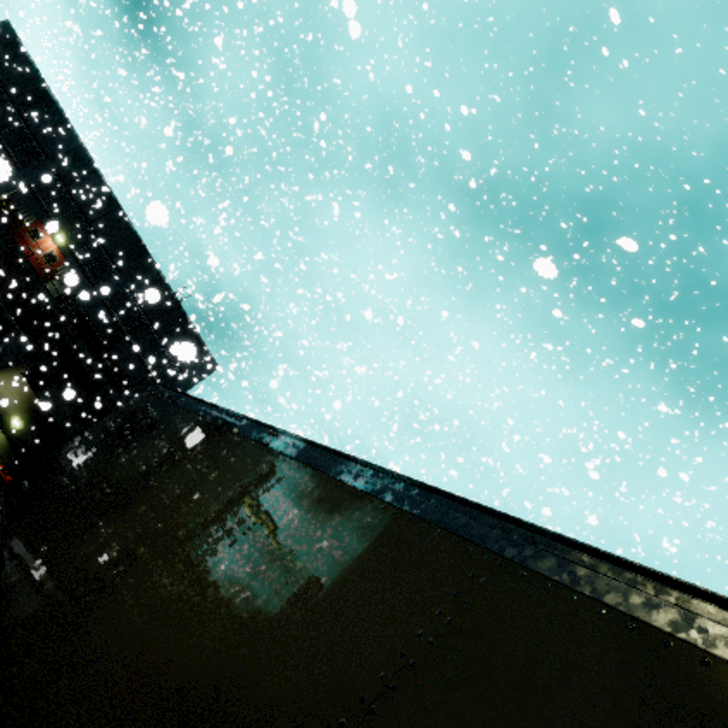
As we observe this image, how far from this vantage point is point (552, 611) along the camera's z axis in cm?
242

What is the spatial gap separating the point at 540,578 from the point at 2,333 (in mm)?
26453

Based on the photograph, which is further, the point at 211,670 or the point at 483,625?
the point at 211,670

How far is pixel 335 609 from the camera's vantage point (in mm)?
2917

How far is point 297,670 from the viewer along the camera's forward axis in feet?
8.83

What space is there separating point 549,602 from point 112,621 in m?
2.81

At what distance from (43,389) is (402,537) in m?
32.3

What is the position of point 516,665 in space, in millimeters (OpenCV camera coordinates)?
(554, 1128, 2289)

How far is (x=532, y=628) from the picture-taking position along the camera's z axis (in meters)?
2.39

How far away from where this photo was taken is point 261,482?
443 cm

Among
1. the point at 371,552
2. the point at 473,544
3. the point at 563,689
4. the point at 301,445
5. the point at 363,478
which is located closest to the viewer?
the point at 563,689

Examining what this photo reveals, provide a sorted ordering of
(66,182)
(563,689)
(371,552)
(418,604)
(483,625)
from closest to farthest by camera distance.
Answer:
(563,689) < (483,625) < (418,604) < (371,552) < (66,182)

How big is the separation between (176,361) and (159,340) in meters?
1.83

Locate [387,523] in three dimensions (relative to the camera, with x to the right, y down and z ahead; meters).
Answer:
(0.11, 0.91, 3.33)

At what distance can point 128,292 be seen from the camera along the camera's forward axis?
1330 inches

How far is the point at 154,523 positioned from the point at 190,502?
1.16 feet

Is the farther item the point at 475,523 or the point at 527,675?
the point at 475,523

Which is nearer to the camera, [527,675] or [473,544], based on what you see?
[527,675]

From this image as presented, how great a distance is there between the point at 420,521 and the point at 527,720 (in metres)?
1.20

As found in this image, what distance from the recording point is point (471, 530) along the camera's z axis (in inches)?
117

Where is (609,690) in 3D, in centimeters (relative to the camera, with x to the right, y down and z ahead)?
(80, 109, 208)

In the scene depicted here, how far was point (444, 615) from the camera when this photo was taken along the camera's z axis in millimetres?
2619

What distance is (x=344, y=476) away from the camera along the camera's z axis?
3933 millimetres
